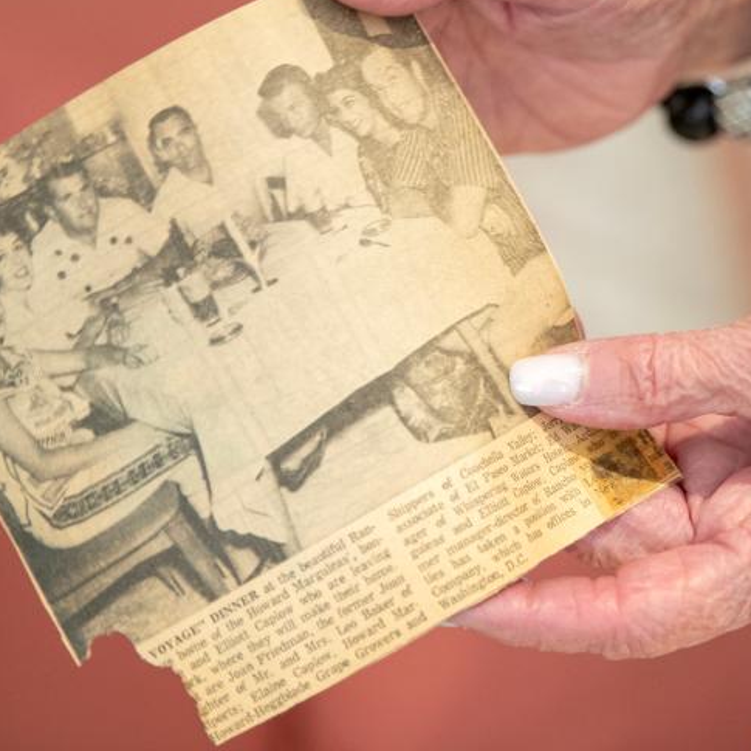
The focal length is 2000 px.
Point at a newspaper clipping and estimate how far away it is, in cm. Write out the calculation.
Pixel: (250, 352)
Opposite edges: (8, 141), (516, 575)
Apparent size = √((516 − 8)² + (575 − 141)²) = 668 px
Actual size ≈ 12.9 cm
Depth = focal length × actual size ÷ apparent size = 2000 × 12.9 ÷ 668 = 38.6 cm
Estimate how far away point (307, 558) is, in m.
0.38
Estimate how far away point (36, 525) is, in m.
0.39
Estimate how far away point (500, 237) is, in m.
0.39
